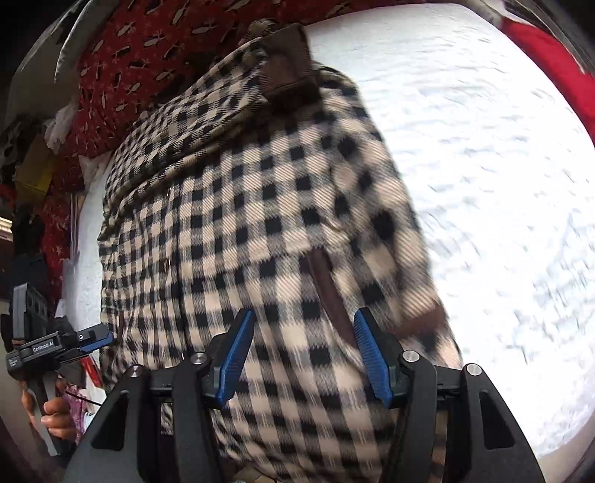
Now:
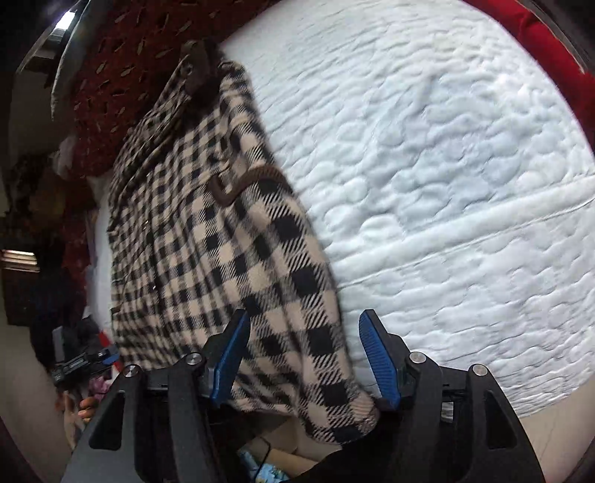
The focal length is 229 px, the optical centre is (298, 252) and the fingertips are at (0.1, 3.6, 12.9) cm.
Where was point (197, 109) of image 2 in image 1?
[269, 115]
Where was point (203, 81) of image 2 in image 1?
[294, 84]
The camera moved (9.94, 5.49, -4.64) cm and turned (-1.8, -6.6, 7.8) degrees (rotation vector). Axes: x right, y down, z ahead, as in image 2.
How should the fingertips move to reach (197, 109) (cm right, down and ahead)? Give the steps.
Match in image 1: (269, 115)
Lens distortion: too large to triangulate
Estimated depth: about 20.8 cm
Right of the camera: about -11.8 cm
Down from the camera: about -16.6 cm
Offset = (right, down, depth) - fingertips = (-11.8, -16.6, 20.8) - (0.1, 3.6, 12.9) = (-11.9, -20.2, 7.9) cm
Between the fingers? no
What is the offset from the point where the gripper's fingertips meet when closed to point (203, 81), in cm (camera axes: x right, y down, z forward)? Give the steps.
Match in image 1: (294, 84)
Lens distortion: too large to triangulate
Estimated depth: about 18.6 cm
Right of the camera: about -10.6 cm
Down from the camera: about -19.0 cm
Offset = (right, down, depth) - fingertips = (-10.6, -19.0, 18.6) - (0.1, 3.6, 12.9) = (-10.7, -22.6, 5.7) cm
Between the fingers? no
